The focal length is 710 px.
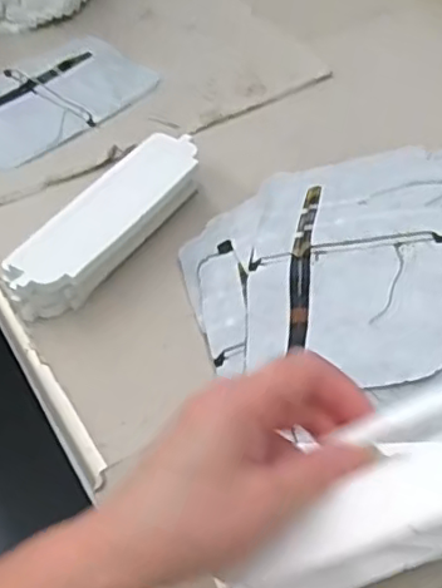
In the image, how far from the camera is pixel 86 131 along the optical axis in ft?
2.159

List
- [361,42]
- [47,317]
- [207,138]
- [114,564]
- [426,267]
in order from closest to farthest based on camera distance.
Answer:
[114,564], [426,267], [47,317], [207,138], [361,42]

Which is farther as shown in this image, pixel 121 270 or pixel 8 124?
pixel 8 124

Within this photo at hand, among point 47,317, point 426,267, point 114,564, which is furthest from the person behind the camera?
point 47,317

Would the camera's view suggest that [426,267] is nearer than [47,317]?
Yes

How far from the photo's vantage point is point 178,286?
0.518 metres

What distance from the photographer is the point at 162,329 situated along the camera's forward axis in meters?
0.490

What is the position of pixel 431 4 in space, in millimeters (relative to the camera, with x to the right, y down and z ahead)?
(212, -286, 758)

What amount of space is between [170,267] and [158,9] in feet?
1.214

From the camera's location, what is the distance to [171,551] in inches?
10.25

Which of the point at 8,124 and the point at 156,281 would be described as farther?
the point at 8,124

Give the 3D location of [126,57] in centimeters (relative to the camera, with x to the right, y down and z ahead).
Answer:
(-9.0, -22.3, 73.0)

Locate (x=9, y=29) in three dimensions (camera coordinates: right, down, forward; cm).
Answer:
(-21.2, -26.2, 77.7)

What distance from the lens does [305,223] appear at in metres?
0.503

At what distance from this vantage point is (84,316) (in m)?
0.506

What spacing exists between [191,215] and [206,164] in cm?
4.9

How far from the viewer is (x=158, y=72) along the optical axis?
0.710m

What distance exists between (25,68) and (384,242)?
17.04 inches

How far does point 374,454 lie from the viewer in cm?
30.0

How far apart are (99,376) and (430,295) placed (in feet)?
0.710

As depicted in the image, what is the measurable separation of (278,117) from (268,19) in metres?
0.164

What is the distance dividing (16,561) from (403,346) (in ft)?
0.814

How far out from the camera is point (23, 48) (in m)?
0.759
